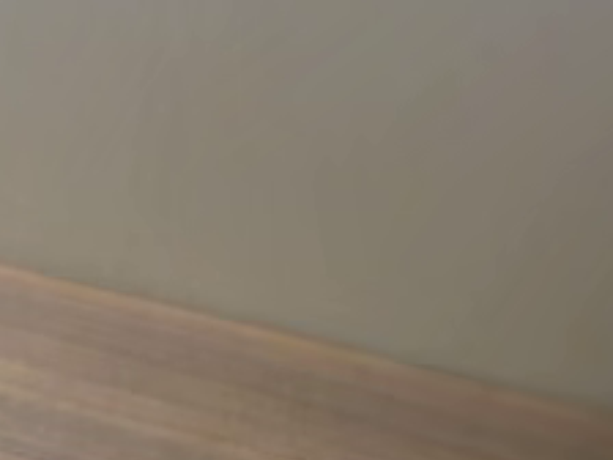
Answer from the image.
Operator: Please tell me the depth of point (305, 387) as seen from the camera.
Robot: 55.9 centimetres
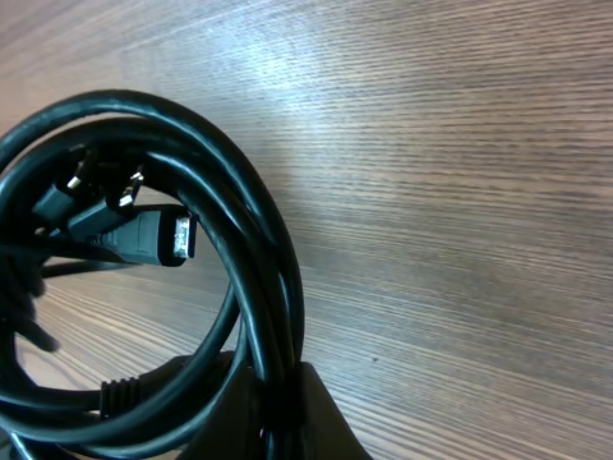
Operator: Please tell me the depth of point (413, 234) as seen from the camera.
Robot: 21.9 centimetres
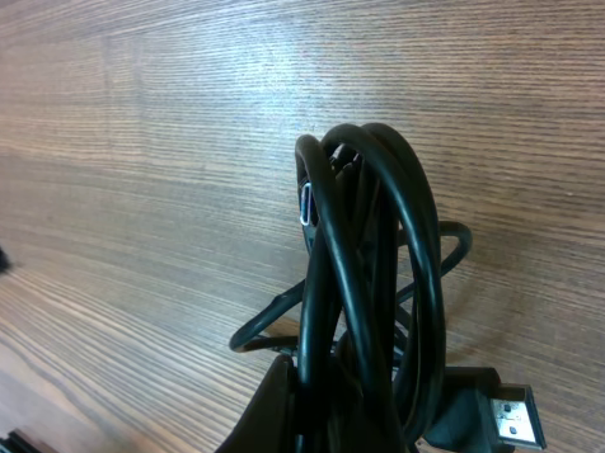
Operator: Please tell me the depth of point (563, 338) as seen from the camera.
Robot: 18.4 centimetres
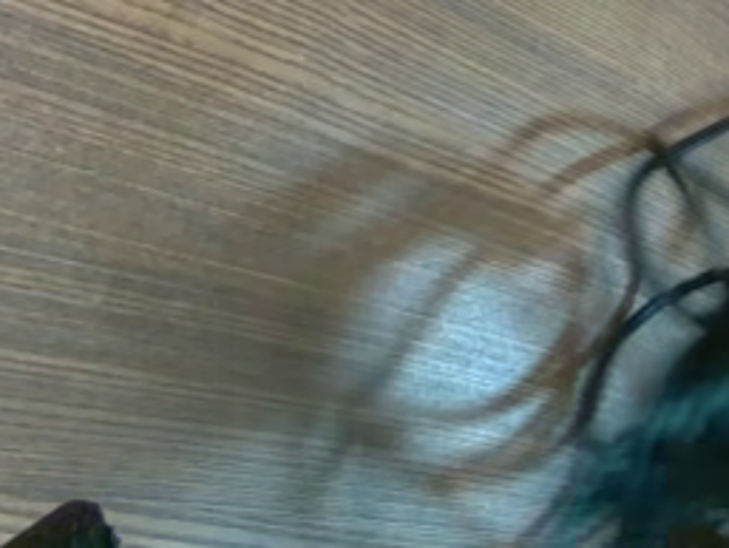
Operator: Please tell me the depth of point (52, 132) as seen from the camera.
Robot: 23.6 centimetres
